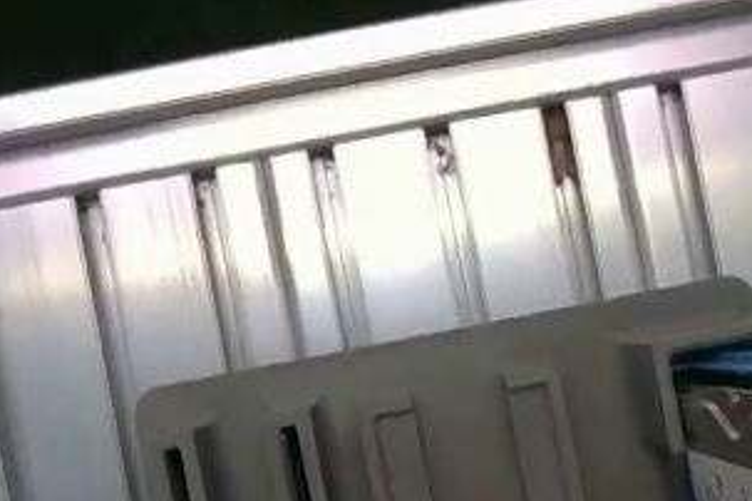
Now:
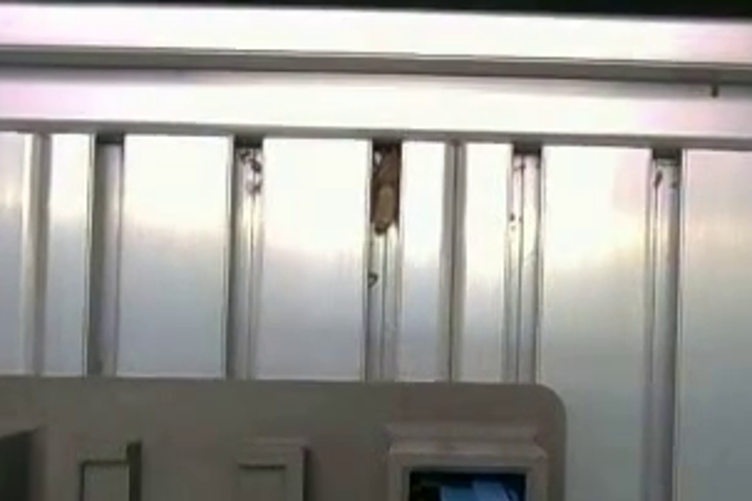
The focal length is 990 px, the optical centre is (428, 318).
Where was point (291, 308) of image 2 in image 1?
[503, 259]
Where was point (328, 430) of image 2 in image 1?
[567, 348]
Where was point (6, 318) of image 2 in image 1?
[266, 320]
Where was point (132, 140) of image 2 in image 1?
[340, 149]
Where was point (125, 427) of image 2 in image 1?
[391, 385]
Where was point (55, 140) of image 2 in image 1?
[274, 162]
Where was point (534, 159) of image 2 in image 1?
[673, 94]
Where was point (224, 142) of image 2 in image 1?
[417, 134]
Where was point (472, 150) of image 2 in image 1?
[623, 96]
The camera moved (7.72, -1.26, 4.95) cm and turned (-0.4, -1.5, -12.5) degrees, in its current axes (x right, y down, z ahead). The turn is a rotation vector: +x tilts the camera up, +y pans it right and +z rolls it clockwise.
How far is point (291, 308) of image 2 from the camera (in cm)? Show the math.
Same point in image 1: (503, 259)
Lens distortion: small
Corrected for the turn = (503, 259) rotated by (0.4, 1.5, 12.5) degrees = (541, 272)
Disparity in x = 541 - 291 = 250 px
Pixels from centre = 541 - 428 = 113 px
Depth = (focal length * move right - pixels from centre * move ahead) / disparity = (990 * 7.72 - 113 * 4.95) / 250 = (7642.8 - 559.35) / 250 = 7083.45 / 250 = 28.3 cm
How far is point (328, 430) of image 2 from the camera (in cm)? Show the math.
Same point in image 1: (567, 348)
Lens distortion: small
Corrected for the turn = (567, 348) rotated by (0.4, 1.5, 12.5) degrees = (584, 374)
Disparity in x = 584 - 328 = 256 px
Pixels from centre = 584 - 428 = 156 px
Depth = (focal length * move right - pixels from centre * move ahead) / disparity = (990 * 7.72 - 156 * 4.95) / 256 = (7642.8 - 772.2) / 256 = 6870.6 / 256 = 26.8 cm
